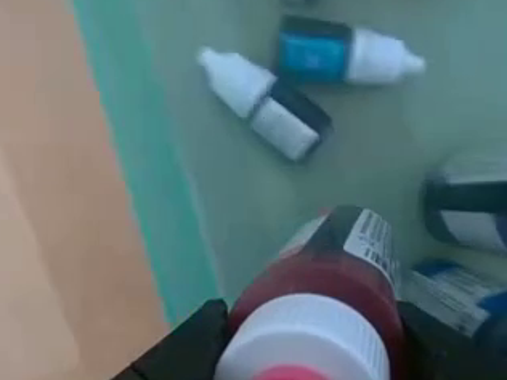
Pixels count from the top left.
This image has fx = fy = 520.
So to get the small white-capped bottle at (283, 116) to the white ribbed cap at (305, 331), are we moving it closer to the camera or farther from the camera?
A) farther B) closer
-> B
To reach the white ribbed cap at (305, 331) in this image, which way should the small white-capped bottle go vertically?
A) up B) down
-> B
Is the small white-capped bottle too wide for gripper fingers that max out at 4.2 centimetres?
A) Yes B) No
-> B
